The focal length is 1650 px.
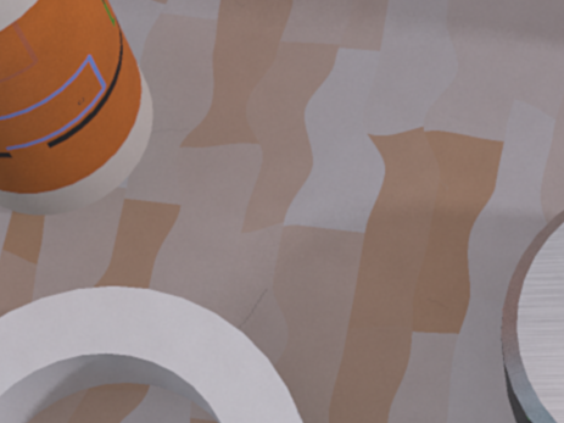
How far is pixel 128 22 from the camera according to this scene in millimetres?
509

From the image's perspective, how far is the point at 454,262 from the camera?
0.459 metres

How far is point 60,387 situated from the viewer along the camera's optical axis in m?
0.453

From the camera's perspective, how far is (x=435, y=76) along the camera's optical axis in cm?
48.5

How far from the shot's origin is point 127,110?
46.8 cm

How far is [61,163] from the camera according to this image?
0.459 metres

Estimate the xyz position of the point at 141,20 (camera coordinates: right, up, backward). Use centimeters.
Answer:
(-4.3, 5.9, -50.9)

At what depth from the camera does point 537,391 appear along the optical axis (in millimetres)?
403

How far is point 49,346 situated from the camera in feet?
1.446

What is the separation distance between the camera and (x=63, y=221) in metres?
0.483
